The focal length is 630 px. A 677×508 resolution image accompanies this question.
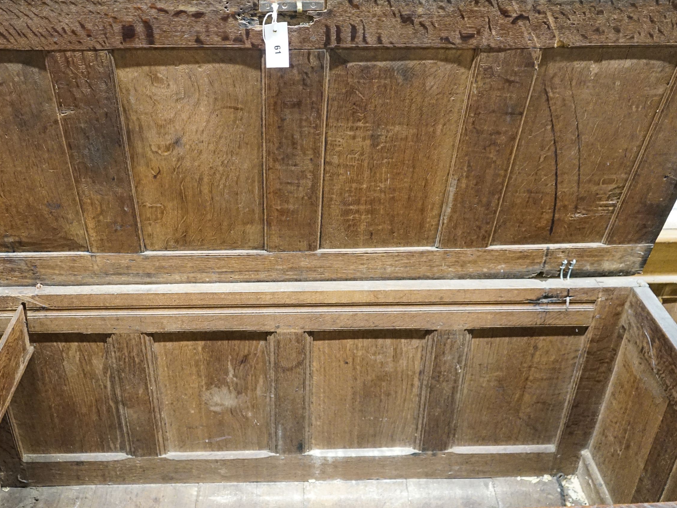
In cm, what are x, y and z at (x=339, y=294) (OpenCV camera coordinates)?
(0, 11, 172)

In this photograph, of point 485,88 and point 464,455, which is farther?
point 464,455

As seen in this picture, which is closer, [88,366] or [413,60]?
[413,60]

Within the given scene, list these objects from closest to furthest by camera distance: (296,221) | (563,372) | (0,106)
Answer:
1. (0,106)
2. (296,221)
3. (563,372)

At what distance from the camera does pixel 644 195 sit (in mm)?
1661

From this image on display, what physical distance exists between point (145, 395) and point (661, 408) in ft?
4.68

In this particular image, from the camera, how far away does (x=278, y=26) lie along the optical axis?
4.25ft

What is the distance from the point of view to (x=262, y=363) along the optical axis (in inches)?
72.9

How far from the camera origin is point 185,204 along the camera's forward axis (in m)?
1.56

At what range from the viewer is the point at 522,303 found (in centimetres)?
179

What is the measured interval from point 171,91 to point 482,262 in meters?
0.92

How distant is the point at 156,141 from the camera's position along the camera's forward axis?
145cm

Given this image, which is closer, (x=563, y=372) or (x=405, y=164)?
(x=405, y=164)

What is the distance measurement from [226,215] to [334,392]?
26.7 inches

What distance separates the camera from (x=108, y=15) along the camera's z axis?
125cm

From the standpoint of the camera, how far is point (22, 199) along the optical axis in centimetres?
149

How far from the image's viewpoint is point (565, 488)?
2.09 metres

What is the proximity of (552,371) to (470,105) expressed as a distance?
90 centimetres

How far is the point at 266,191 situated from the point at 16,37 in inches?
24.8

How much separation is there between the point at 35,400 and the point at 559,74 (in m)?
1.66

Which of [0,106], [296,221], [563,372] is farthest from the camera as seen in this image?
[563,372]

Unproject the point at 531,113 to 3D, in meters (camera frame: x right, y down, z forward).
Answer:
(0.44, -0.32, 1.49)

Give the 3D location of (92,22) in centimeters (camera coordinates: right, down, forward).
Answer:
(-50, -47, 125)
